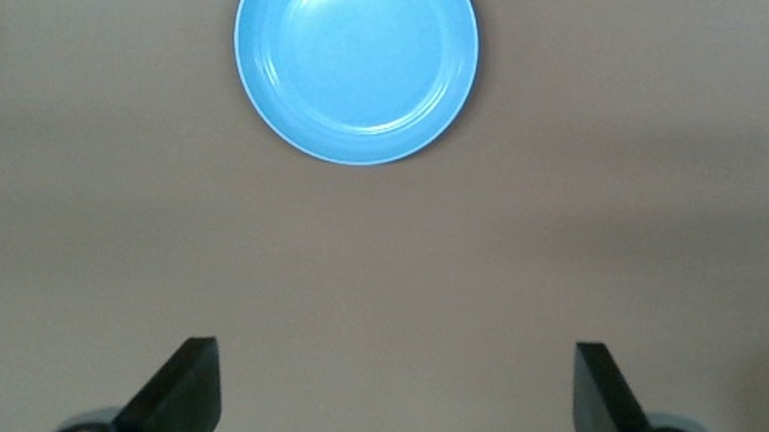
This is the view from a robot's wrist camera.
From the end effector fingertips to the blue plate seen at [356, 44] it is 378 millimeters.
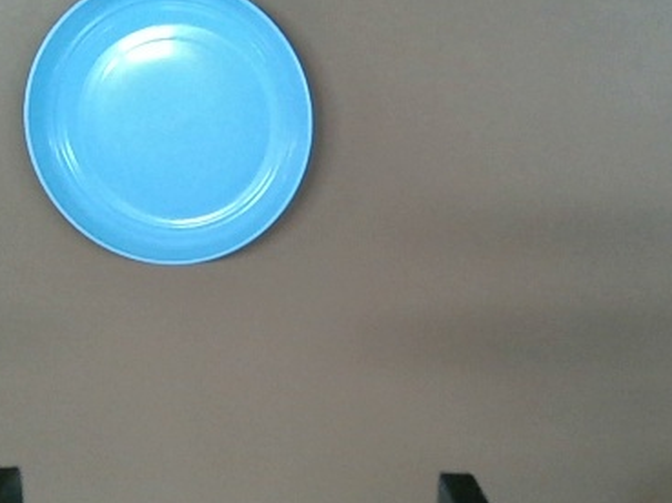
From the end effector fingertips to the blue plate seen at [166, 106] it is 375 millimeters.
